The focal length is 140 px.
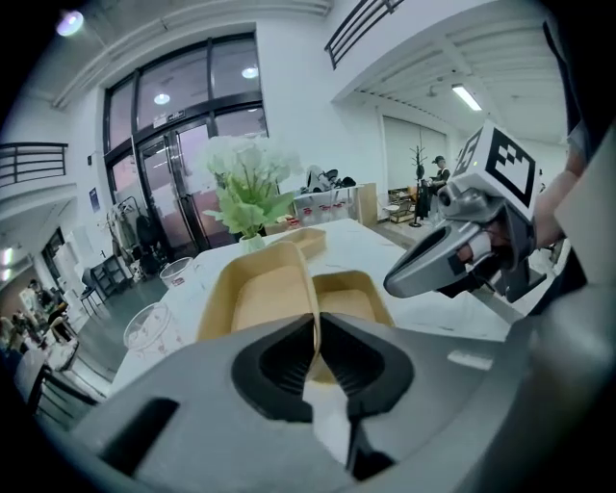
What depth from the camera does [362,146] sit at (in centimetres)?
262.7

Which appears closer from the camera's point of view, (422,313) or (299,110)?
(422,313)

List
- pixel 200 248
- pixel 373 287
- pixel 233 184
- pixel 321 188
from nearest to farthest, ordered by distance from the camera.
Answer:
pixel 233 184, pixel 373 287, pixel 321 188, pixel 200 248

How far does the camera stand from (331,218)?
230.1 cm

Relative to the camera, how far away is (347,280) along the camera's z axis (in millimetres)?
256

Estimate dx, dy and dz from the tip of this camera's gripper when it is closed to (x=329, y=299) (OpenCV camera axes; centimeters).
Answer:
(2.2, 4.8, 14.0)

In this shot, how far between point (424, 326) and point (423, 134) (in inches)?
211.10

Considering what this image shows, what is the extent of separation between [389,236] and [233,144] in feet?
9.82

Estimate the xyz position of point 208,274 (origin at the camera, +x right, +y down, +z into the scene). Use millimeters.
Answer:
(-327, 98, 391)

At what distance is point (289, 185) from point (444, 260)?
2753 millimetres

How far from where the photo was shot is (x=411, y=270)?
0.12 m

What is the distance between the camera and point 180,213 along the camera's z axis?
7.162 feet

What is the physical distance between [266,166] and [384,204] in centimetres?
371.5

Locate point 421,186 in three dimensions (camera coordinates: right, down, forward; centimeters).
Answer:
(240.3, -127.6, 268.1)

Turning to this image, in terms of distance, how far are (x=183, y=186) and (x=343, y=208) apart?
295.9 centimetres

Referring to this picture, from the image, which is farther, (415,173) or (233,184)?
(415,173)

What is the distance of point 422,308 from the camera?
19.6 cm

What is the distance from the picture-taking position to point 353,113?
2306 mm

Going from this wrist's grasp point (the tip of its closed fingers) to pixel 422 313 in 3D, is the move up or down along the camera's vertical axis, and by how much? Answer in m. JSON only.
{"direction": "down", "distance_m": 0.059}

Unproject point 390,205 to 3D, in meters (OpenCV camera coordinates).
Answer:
(1.902, -0.938, 3.285)

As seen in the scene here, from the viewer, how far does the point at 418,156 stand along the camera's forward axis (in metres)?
2.41

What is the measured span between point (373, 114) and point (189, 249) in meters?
4.88

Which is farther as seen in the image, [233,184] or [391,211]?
[391,211]

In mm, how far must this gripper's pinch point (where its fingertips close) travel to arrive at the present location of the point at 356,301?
152

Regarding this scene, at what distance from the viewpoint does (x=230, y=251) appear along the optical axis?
531 mm

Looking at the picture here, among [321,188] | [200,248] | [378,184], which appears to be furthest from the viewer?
[378,184]

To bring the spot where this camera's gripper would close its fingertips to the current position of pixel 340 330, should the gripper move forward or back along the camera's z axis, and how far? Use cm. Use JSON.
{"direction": "back", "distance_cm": 2.9}
